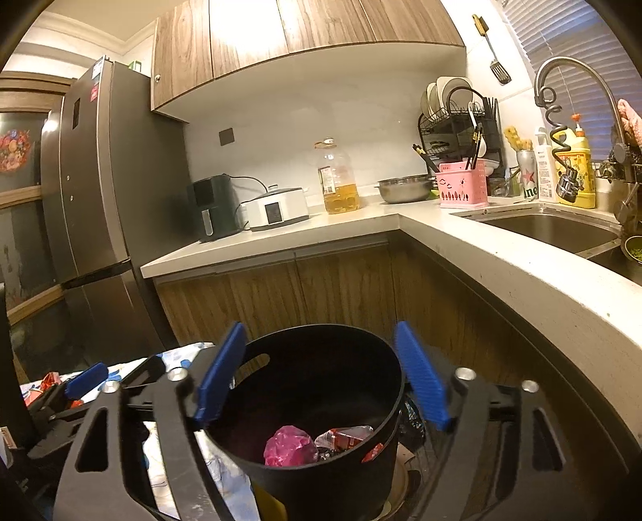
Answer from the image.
[request] What distance separates point 453,78 from the camera?
a. 225.3 centimetres
b. 67.8 centimetres
c. 123.6 centimetres
[reply] b.
[request] i need the depth for point 183,333
a. 53.3 centimetres
b. 31.5 centimetres
c. 90.0 centimetres
[reply] c.
[request] what is distance of point 308,327 to the camera
a. 34.4 centimetres
b. 16.9 centimetres
[reply] a.
[request] please estimate depth for point 305,227
a. 202.0 centimetres
b. 126.9 centimetres
c. 50.0 centimetres
d. 79.7 centimetres
[reply] d.
[request] Which one is closer to the lens, point 367,120 or point 494,353, in this image?
a. point 367,120
b. point 494,353
[reply] b.
[request] How far does the camera sit from point 157,89?
a. 36.7 centimetres
b. 79.4 centimetres
c. 171.6 centimetres
[reply] b.
